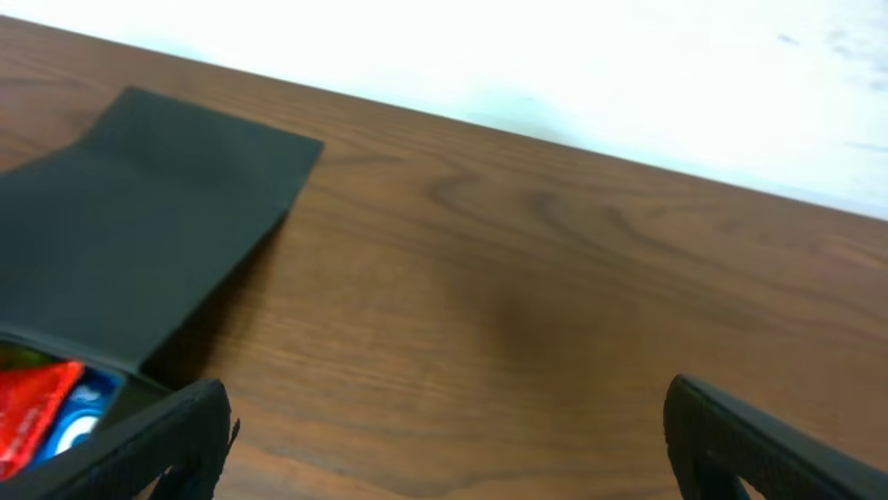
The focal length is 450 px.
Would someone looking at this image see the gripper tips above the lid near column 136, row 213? no
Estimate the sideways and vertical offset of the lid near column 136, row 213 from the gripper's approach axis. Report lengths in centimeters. 23.9 left; 4.9 down
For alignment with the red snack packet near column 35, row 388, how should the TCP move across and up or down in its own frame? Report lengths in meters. 0.235 left; 0.110 down
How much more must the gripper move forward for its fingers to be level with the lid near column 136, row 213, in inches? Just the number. 10.1
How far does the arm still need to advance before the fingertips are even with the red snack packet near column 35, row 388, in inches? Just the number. 5.0
